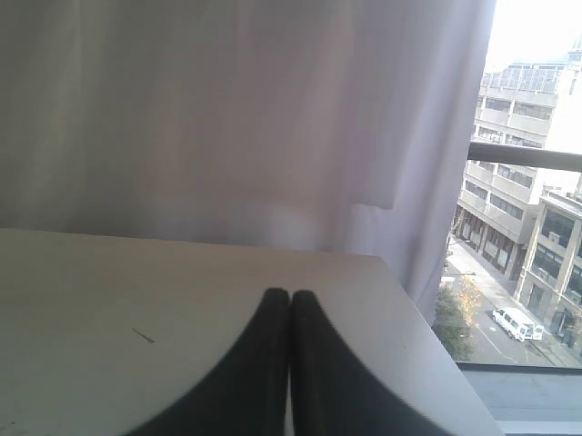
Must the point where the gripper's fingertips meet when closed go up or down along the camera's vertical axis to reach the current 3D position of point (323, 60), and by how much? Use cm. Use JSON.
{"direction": "up", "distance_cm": 24.0}

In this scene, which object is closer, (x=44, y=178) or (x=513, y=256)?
(x=44, y=178)

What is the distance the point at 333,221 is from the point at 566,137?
716 mm

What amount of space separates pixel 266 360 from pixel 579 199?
162.8 cm

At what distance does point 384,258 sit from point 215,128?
36.6 centimetres

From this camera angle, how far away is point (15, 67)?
2.171ft

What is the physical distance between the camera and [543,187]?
139.8 centimetres

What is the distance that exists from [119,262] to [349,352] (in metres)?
0.63

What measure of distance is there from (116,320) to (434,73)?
0.56 m

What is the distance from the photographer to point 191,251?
71.4cm

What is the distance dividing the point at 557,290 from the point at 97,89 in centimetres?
158.4

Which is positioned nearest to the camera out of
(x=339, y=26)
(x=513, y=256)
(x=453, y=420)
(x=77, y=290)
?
(x=453, y=420)

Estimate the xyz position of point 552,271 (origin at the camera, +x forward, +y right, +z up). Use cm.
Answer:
(154.4, 89.5, -25.5)

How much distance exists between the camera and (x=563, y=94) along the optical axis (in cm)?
106.4

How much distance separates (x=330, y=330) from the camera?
0.09 metres

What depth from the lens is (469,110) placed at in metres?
0.72

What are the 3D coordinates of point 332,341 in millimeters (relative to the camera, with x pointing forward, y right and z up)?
(89, 8, -29)

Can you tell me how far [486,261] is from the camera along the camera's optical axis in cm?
153.2

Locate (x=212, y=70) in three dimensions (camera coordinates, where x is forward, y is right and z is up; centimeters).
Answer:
(68.3, -11.8, 19.2)

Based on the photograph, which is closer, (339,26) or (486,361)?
(339,26)

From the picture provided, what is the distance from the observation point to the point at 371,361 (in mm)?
484

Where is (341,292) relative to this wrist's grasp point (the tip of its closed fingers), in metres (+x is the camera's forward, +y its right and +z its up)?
(0.508, 0.072, -0.102)

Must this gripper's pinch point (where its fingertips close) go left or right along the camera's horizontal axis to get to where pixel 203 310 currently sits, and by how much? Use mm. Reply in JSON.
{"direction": "left", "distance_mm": 106}

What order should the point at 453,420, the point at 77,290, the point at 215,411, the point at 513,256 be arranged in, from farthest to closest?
the point at 513,256, the point at 77,290, the point at 453,420, the point at 215,411

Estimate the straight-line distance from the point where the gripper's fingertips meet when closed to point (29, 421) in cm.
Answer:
35.3

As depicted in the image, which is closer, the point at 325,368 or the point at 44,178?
the point at 325,368

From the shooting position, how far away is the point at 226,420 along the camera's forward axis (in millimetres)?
61
